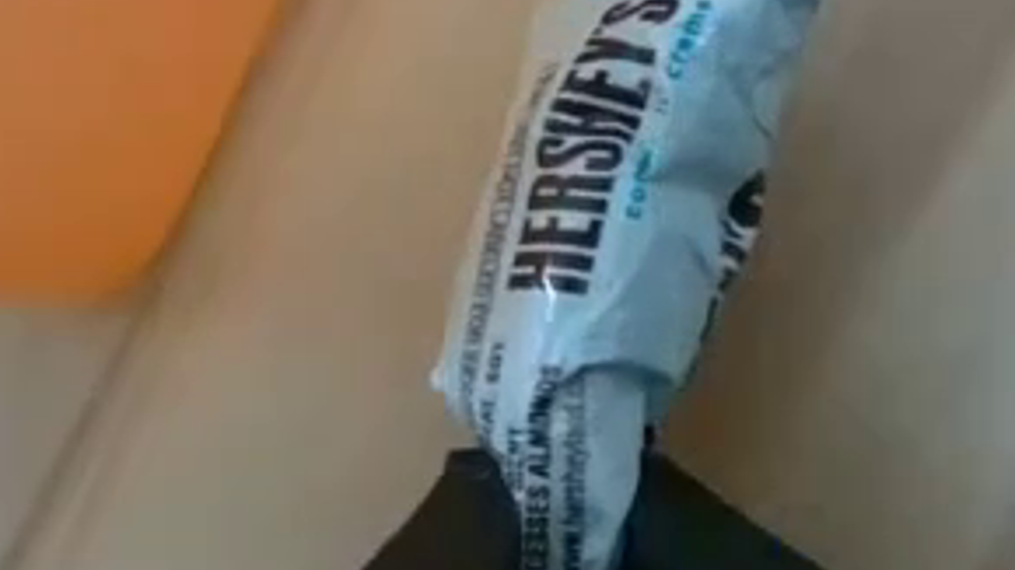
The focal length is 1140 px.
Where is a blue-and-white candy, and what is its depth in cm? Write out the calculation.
Position in the image: (621, 201)
Edges: (459, 299), (697, 355)
Span in the image = sqrt((697 - 459)^2 + (355 - 299)^2) = 244 px
Physical span ≈ 2.2 cm
Distance = focal length * physical span / span in the image = 1140 * 2.2 / 244 = 10.3 cm
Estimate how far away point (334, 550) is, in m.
0.133
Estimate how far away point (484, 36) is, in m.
0.140
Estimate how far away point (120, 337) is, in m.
0.147
